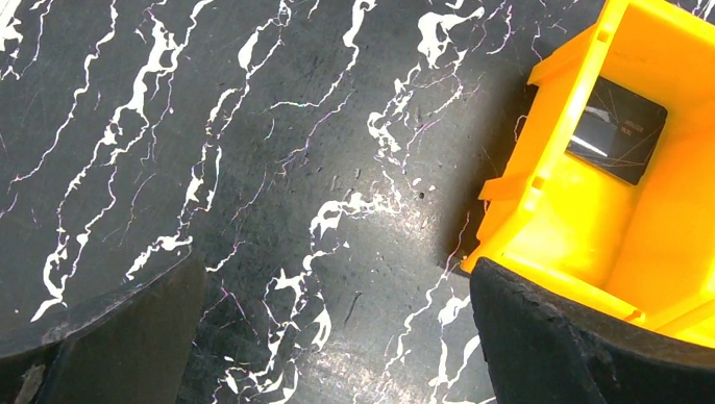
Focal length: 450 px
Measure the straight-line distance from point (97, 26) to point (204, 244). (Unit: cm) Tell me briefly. They're about 16.4 cm apart.
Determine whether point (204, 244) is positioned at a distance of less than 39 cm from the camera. Yes
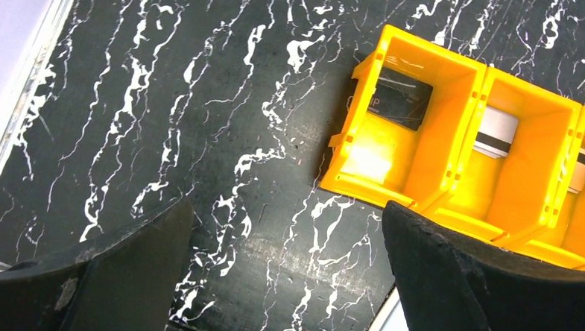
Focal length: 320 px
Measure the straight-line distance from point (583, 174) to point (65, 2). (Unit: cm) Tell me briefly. They're about 68.1 cm apart.
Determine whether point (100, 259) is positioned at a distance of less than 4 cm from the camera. No
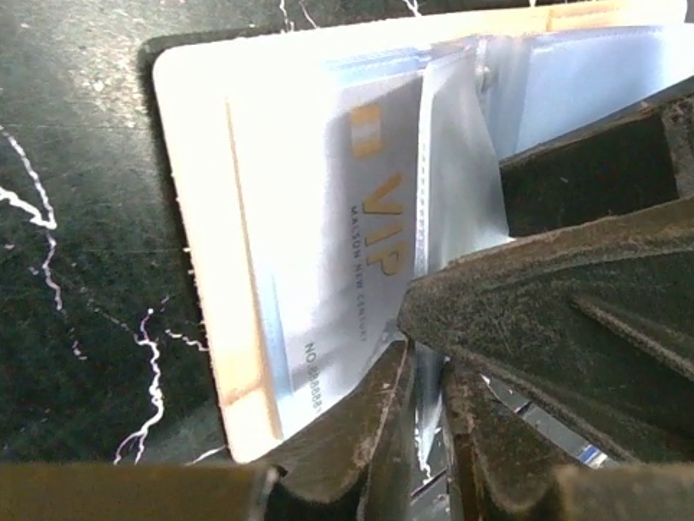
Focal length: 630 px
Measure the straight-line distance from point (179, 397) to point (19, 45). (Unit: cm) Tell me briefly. They're about 7.9 cm apart.
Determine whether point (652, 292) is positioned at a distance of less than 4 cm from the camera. No
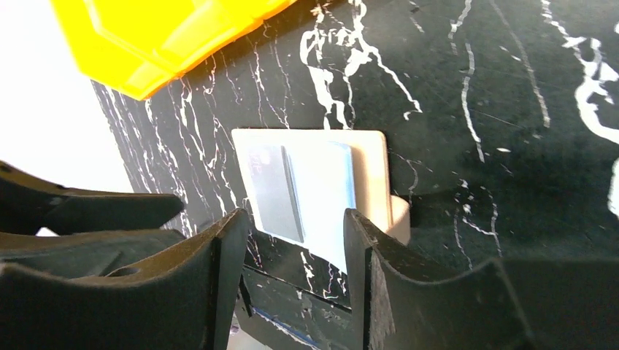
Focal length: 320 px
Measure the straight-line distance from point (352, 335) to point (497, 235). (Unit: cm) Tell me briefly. They're about 17.4 cm apart.
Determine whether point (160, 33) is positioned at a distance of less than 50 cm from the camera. Yes
